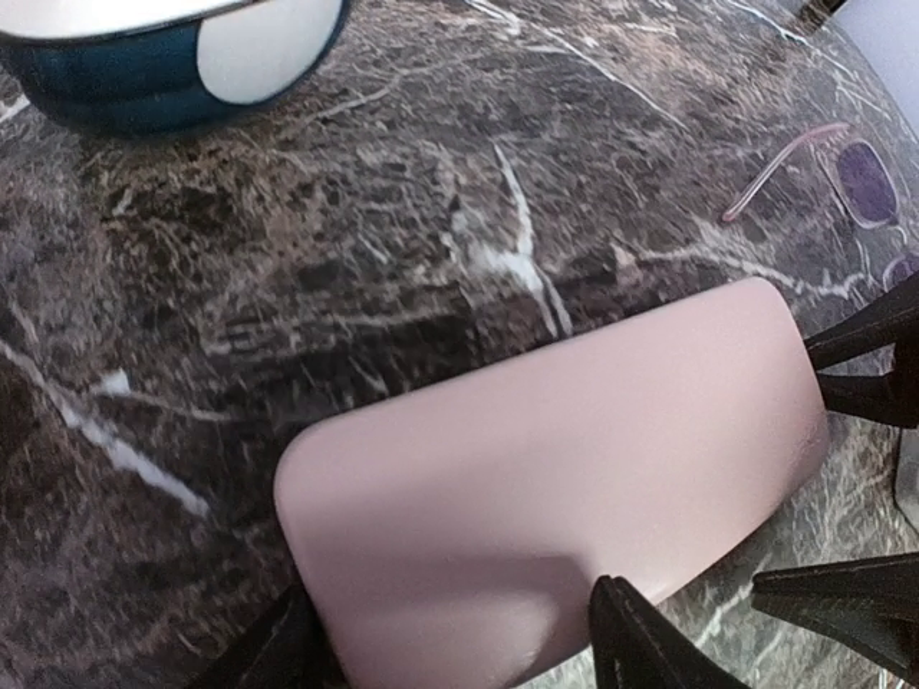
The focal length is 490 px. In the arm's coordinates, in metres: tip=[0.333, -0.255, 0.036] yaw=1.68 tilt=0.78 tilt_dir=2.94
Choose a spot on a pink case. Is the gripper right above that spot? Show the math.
Pink case: at (560, 460)
Where the gripper would land: (459, 607)
Error right in the picture ≈ 0.020 m
Error up in the picture ≈ 0.031 m
Picture right, in the arm's axes = (cos(yaw), sin(yaw)) = (cos(1.68), sin(1.68)) = (-0.109, 0.994)
Picture up, in the arm's axes = (-sin(yaw), cos(yaw)) = (-0.994, -0.109)
Move = error right * picture right + error up * picture up = 0.020 * (-0.109, 0.994) + 0.031 * (-0.994, -0.109) = (-0.033, 0.017) m
Target = tip + move = (0.333, -0.255) + (-0.033, 0.017) = (0.300, -0.238) m
Distance to move = sqrt((-0.033)^2 + 0.017^2) = 0.037 m
Lined up (within 0.02 m)? 0.037 >= 0.02, so no
